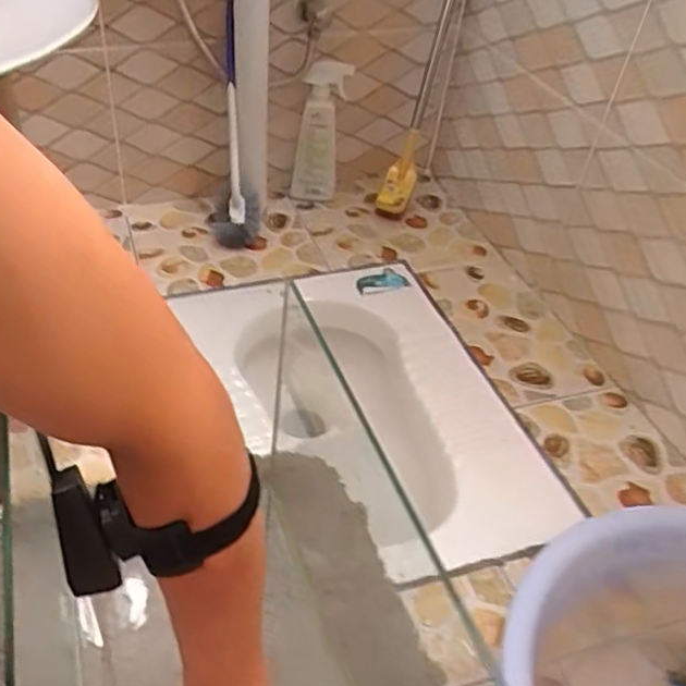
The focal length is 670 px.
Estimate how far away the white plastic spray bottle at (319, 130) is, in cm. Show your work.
Opposite edges: (332, 59), (308, 201)
Physical span ≈ 24.9 cm
Apparent span = √((332 - 308)² + (201 - 59)²) = 144 px
Distance from the camera = focal length × physical span / apparent span = 670 × 24.9 / 144 = 115.9 cm
